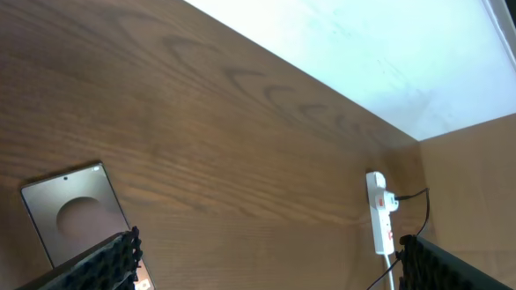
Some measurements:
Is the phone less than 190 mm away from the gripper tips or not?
no

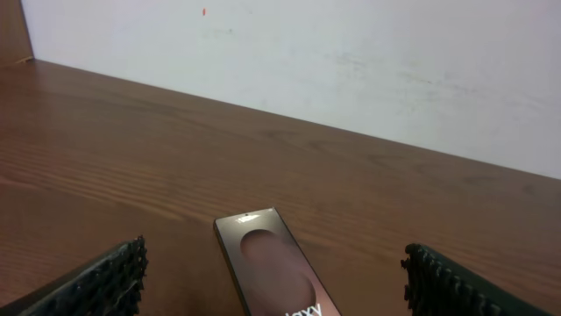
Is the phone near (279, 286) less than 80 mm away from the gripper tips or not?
no

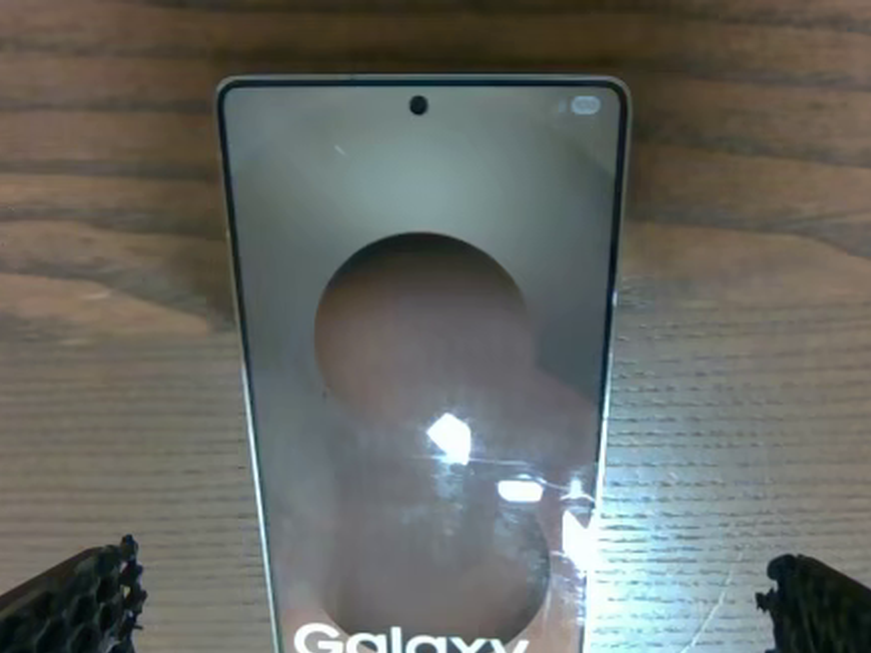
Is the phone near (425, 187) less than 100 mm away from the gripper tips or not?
yes

